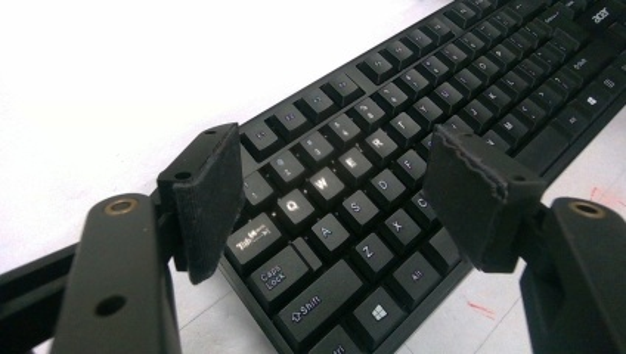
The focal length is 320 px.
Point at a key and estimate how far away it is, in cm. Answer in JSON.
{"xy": [307, 314], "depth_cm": 12.9}
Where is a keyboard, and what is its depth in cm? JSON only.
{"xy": [341, 266], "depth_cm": 13.8}
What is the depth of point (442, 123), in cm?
18.4
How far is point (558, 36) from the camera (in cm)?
21.9
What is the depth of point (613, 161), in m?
0.200
